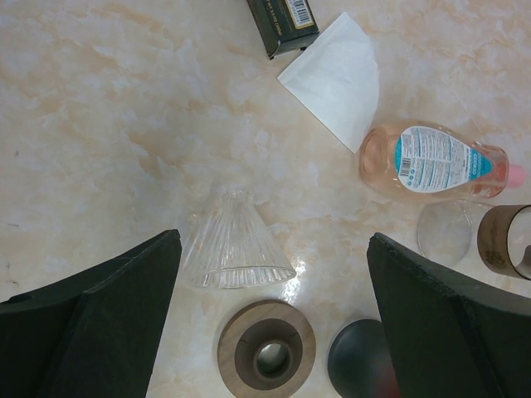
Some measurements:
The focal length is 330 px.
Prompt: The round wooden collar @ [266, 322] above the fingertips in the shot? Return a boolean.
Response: false

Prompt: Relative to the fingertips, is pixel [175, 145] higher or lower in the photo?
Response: higher

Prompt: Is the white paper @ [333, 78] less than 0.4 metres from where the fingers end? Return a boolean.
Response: true

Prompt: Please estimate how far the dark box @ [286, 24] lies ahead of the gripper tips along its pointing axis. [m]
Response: 0.239 metres

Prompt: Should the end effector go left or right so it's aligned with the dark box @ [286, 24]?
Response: right

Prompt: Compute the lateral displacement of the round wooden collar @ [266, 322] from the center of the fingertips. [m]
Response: 0.004 metres left

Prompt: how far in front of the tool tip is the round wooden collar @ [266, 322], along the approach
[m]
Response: 0.030 metres

